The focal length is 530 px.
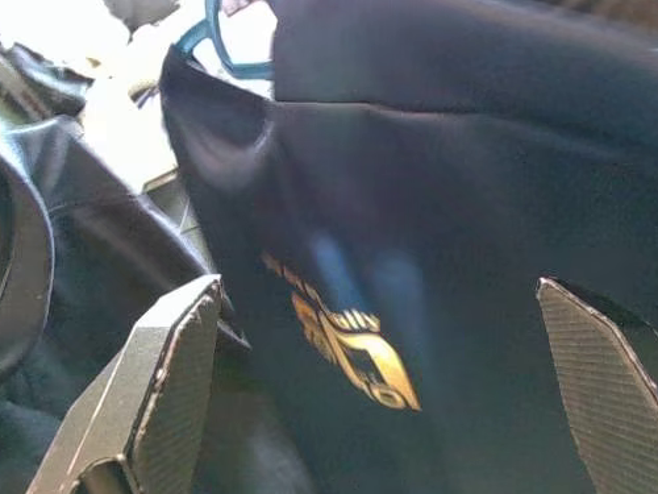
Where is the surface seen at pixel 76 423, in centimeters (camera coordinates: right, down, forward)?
(-3.4, 2.4, 7.3)

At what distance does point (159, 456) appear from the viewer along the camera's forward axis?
0.07 meters

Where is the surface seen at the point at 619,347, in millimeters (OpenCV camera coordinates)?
(45, 15, 81)

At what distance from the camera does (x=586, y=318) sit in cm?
9.2

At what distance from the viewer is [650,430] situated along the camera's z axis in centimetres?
7.4

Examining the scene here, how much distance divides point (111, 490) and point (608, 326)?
77 mm

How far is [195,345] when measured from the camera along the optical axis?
3.59 inches

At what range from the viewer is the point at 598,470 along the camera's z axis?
0.09 metres

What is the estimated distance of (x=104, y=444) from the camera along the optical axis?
6.9 cm

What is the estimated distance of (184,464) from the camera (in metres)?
0.08

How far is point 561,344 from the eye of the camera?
0.340 ft

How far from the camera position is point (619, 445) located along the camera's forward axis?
82mm

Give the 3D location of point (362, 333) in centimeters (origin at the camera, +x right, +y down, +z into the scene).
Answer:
(1.5, 3.8, 23.5)
